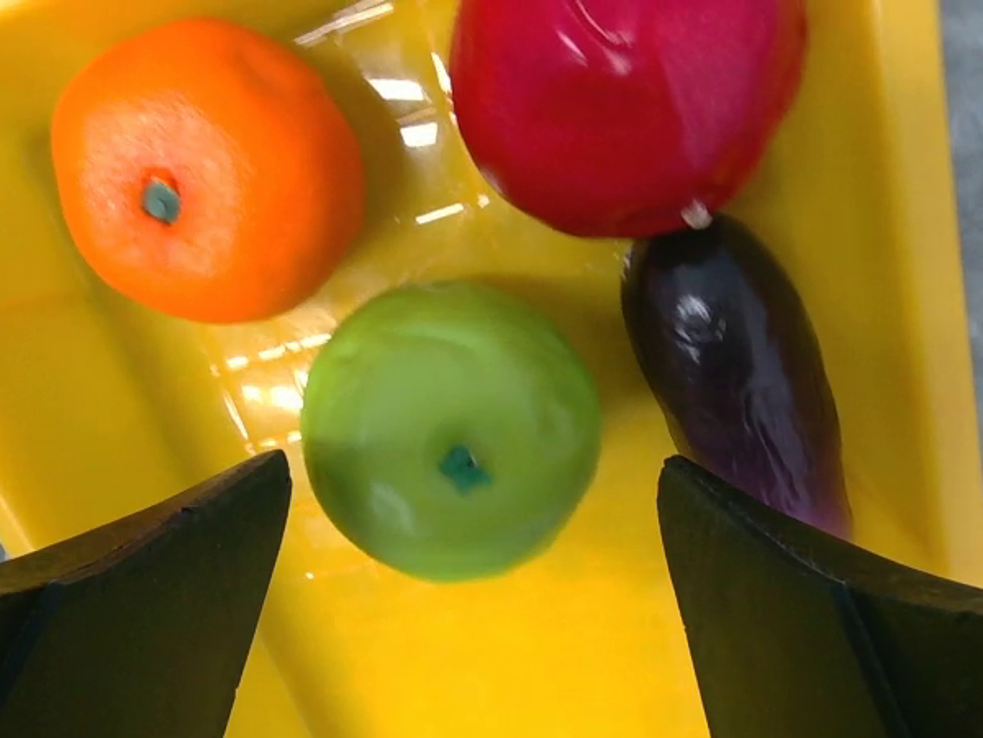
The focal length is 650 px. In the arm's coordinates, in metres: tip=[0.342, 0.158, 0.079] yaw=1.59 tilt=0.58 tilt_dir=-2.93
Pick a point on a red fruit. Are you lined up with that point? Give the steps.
Red fruit: pixel (615, 115)
Going straight down, the gripper lands at: (468, 470)
Offset right in the picture ≈ 0.029 m
Offset up in the picture ≈ 0.075 m
Picture right, in the arm's axes = (cos(yaw), sin(yaw)) = (cos(1.59), sin(1.59)) = (-0.019, 1.000)
Picture up, in the arm's axes = (-sin(yaw), cos(yaw)) = (-1.000, -0.019)
Move = offset right · picture right + offset up · picture up = 0.029 · (-0.019, 1.000) + 0.075 · (-1.000, -0.019) = (-0.076, 0.028) m
New position = tip + move = (0.342, 0.158) + (-0.076, 0.028) = (0.266, 0.186) m
Length of the move = √((-0.076)² + 0.028²) = 0.081 m
Lined up (within 0.02 m)? 0.081 ≥ 0.02, so no
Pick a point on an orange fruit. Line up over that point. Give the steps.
Orange fruit: pixel (207, 156)
Going straight down, the gripper lands at: (468, 470)
Offset right in the picture ≈ -0.059 m
Offset up in the picture ≈ 0.069 m
Picture right, in the arm's axes = (cos(yaw), sin(yaw)) = (cos(1.59), sin(1.59)) = (-0.019, 1.000)
Picture up, in the arm's axes = (-sin(yaw), cos(yaw)) = (-1.000, -0.019)
Move = offset right · picture right + offset up · picture up = -0.059 · (-0.019, 1.000) + 0.069 · (-1.000, -0.019) = (-0.068, -0.060) m
New position = tip + move = (0.342, 0.158) + (-0.068, -0.060) = (0.274, 0.098) m
Length of the move = √((-0.068)² + (-0.060)²) = 0.091 m
Lined up already (within 0.02 m)? 0.091 ≥ 0.02, so no
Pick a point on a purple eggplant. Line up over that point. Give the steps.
Purple eggplant: pixel (720, 328)
Going straight down, the gripper lands at: (468, 470)
Offset right in the picture ≈ 0.058 m
Offset up in the picture ≈ 0.030 m
Picture right, in the arm's axes = (cos(yaw), sin(yaw)) = (cos(1.59), sin(1.59)) = (-0.019, 1.000)
Picture up, in the arm's axes = (-sin(yaw), cos(yaw)) = (-1.000, -0.019)
Move = offset right · picture right + offset up · picture up = 0.058 · (-0.019, 1.000) + 0.030 · (-1.000, -0.019) = (-0.031, 0.057) m
New position = tip + move = (0.342, 0.158) + (-0.031, 0.057) = (0.311, 0.215) m
Length of the move = √((-0.031)² + 0.057²) = 0.065 m
Lined up already (within 0.02 m)? 0.065 ≥ 0.02, so no
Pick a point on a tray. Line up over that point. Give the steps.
Tray: pixel (546, 673)
Going straight down, the gripper lands at: (468, 470)
Offset right in the picture ≈ 0.017 m
Offset up in the picture ≈ -0.115 m
Picture right, in the arm's axes = (cos(yaw), sin(yaw)) = (cos(1.59), sin(1.59)) = (-0.019, 1.000)
Picture up, in the arm's axes = (-sin(yaw), cos(yaw)) = (-1.000, -0.019)
Move = offset right · picture right + offset up · picture up = 0.017 · (-0.019, 1.000) + (-0.115) · (-1.000, -0.019) = (0.115, 0.019) m
New position = tip + move = (0.342, 0.158) + (0.115, 0.019) = (0.457, 0.177) m
Length of the move = √(0.115² + 0.019²) = 0.117 m
Lined up already (within 0.02 m)? 0.117 ≥ 0.02, so no
